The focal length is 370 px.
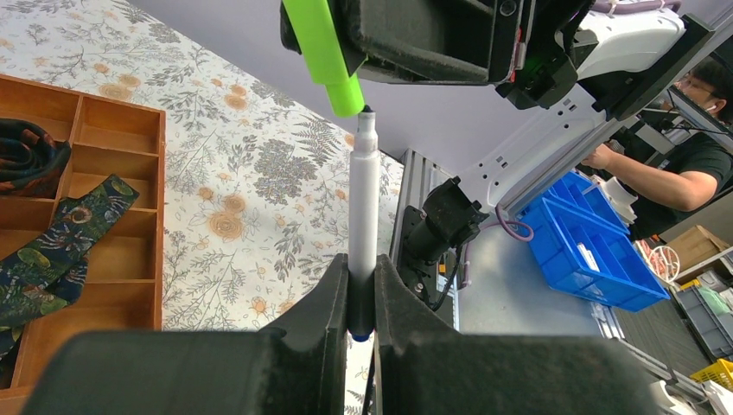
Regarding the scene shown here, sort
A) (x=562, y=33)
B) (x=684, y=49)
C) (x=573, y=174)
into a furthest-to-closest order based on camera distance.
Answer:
(x=573, y=174) → (x=684, y=49) → (x=562, y=33)

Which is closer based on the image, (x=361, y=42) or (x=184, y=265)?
(x=361, y=42)

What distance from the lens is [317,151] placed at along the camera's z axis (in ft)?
2.245

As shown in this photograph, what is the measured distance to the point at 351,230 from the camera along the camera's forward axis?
0.116 m

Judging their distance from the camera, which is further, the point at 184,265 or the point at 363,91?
the point at 363,91

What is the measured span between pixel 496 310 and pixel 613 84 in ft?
1.287

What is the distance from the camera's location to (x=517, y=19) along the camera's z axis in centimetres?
13.3

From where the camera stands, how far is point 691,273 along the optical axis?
3.414 m

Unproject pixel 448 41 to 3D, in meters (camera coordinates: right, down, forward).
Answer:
(0.028, -0.059, 0.130)

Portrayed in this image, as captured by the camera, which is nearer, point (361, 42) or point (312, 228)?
point (361, 42)

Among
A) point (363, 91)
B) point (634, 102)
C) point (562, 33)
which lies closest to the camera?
point (562, 33)

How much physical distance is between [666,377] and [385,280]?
0.967 meters

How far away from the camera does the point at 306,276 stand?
0.491 m

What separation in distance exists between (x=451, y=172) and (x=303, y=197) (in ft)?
1.439

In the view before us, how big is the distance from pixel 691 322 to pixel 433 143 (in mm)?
3605

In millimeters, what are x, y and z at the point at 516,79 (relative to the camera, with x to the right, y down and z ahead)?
(105, -93, 262)

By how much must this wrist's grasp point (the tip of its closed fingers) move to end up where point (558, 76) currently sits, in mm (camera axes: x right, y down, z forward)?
(136, -113, 109)

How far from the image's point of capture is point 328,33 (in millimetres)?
82

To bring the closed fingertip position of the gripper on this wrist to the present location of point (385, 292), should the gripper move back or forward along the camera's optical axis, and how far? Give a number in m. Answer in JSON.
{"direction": "back", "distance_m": 0.050}

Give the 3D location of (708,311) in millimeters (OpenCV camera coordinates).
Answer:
(2806, 835, 3038)

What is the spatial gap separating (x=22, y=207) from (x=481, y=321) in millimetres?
598

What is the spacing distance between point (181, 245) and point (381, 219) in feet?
1.082

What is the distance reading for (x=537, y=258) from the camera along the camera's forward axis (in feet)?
2.700

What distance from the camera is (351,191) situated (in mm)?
111

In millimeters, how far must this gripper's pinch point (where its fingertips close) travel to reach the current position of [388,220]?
514

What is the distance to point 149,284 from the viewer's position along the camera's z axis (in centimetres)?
33.9

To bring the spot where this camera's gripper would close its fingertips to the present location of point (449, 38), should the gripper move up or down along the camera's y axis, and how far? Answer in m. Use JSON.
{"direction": "up", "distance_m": 0.080}
